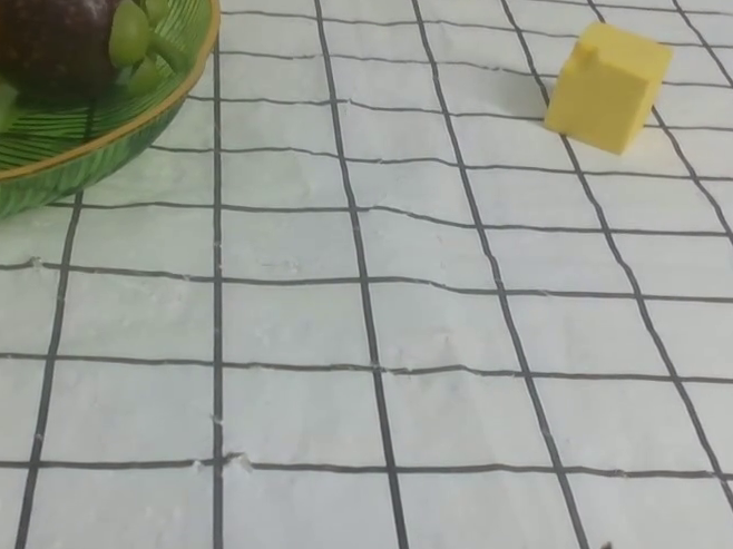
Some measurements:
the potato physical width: not found
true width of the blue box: blue box not visible
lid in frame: no
